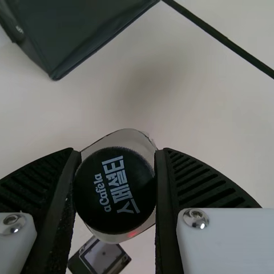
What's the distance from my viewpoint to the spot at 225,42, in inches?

16.7 inches

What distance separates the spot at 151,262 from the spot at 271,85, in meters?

0.354 meters

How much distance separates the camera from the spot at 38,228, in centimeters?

7.2 centimeters

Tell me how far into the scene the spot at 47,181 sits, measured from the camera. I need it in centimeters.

9.5 centimeters

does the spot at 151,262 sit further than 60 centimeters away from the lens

no

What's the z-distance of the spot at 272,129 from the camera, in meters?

0.368 meters

